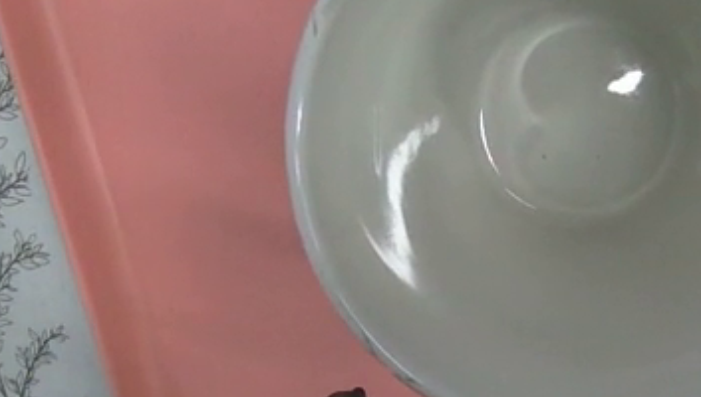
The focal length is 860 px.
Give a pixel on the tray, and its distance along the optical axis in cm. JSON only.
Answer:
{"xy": [149, 30], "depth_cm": 22.9}

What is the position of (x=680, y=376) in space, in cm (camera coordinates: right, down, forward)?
(4.4, 2.3, 10.7)

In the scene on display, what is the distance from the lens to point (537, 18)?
12.9 centimetres

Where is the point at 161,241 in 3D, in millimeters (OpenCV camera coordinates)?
(-48, 12, 236)

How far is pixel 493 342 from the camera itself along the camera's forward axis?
4.64 inches

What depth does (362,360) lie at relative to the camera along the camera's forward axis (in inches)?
8.99

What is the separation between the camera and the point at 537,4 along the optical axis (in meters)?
0.13

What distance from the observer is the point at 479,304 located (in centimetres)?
12.2

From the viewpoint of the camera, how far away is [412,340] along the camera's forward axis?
0.12 m

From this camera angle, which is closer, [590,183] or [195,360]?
[590,183]

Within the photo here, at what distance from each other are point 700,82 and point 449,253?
46mm

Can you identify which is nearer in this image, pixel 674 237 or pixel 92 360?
pixel 674 237

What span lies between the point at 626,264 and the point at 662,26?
3.6 centimetres

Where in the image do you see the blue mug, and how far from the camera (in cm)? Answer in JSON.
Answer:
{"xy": [606, 130], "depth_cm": 13.3}

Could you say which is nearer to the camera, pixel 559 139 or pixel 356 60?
pixel 356 60

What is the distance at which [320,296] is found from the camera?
0.751 feet

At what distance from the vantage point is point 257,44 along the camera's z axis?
0.734 ft

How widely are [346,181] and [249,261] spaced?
0.12 meters

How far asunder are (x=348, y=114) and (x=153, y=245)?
0.13 m
